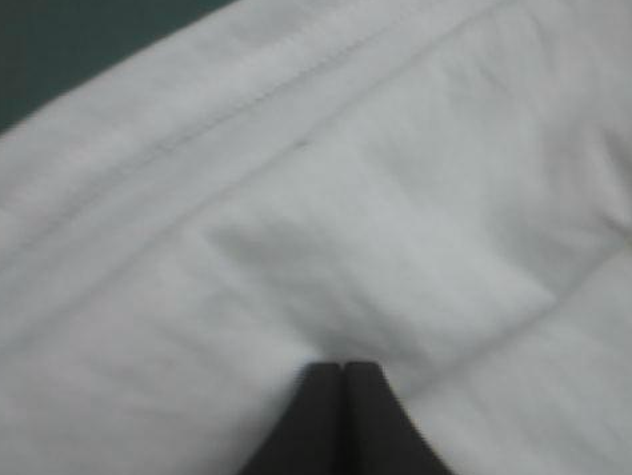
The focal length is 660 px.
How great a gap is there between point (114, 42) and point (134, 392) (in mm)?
64

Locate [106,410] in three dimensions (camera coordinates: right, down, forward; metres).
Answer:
(-0.034, 0.028, 0.110)

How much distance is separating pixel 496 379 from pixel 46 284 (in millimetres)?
87

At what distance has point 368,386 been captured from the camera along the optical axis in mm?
104

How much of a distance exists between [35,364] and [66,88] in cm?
4.9

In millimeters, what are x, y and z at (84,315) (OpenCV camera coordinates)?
(-38, 13, 112)

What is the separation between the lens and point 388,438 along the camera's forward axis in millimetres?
88

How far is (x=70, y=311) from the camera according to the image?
0.367 feet

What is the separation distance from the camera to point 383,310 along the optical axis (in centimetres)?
12.3

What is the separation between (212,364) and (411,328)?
0.123ft

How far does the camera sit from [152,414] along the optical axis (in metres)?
0.11

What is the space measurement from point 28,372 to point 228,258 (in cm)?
3.7

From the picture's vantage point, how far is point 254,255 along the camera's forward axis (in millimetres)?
119

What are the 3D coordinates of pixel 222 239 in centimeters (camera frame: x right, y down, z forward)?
(-1.7, 0.0, 11.7)

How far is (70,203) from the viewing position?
0.12m

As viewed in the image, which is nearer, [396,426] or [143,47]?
[396,426]

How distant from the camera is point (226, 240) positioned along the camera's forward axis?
117 mm

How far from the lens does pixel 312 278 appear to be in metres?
0.12
